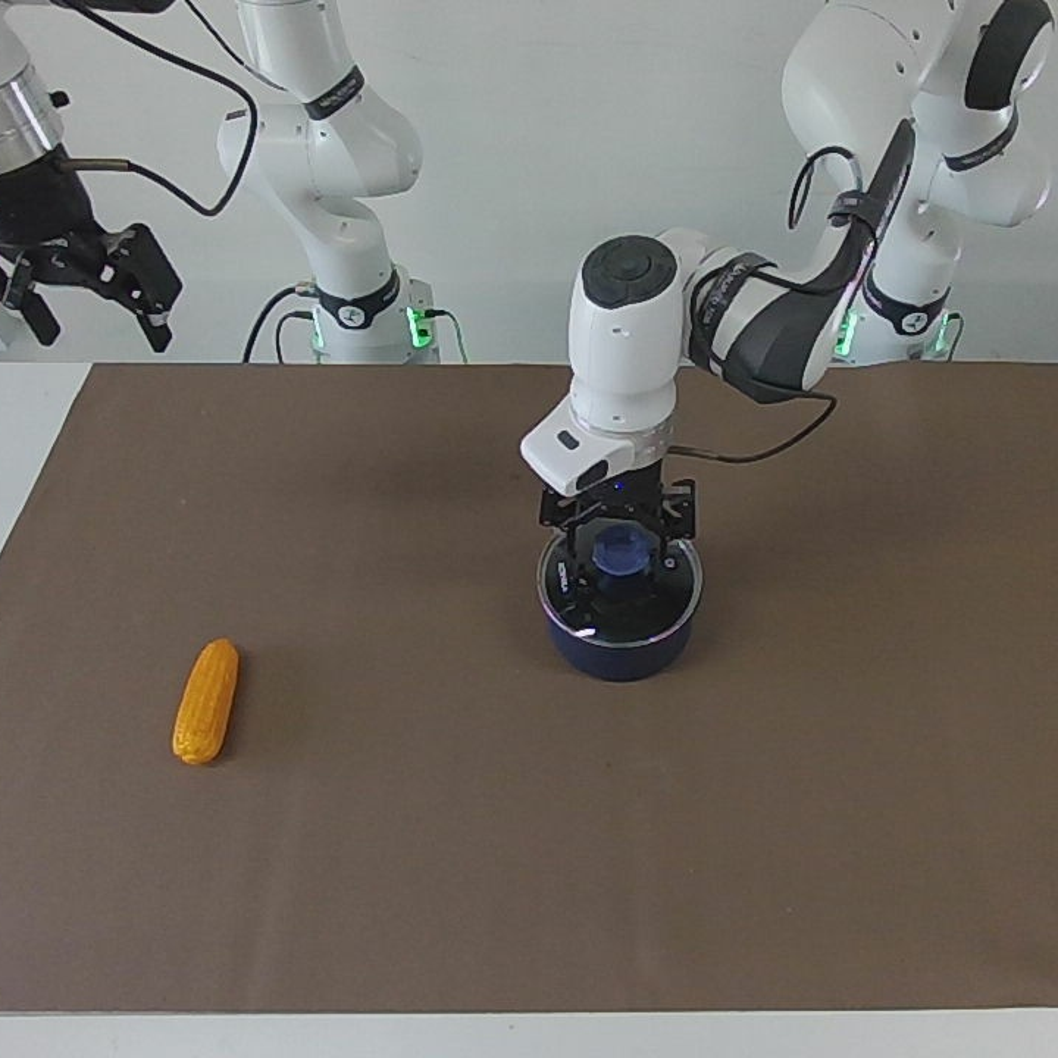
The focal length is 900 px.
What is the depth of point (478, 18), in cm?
147.7
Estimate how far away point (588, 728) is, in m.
0.931
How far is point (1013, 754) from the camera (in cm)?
91.8
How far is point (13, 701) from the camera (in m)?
0.940
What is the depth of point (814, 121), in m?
0.743
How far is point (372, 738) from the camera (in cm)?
92.2
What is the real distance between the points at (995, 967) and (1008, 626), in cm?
36.0
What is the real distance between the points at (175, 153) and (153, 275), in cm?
123.6
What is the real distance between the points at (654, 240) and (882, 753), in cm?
56.6
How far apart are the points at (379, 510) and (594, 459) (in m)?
0.462
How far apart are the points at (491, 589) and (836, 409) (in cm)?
52.6
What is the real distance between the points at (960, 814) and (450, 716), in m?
0.519
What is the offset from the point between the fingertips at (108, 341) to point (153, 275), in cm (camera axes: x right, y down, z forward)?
7.2, -3.2, -7.1
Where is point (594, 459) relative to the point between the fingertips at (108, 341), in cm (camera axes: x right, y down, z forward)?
38.5, 9.2, 1.1
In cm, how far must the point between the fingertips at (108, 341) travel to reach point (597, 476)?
40.2
